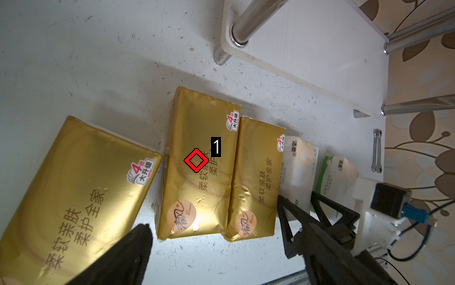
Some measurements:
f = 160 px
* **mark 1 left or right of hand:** left
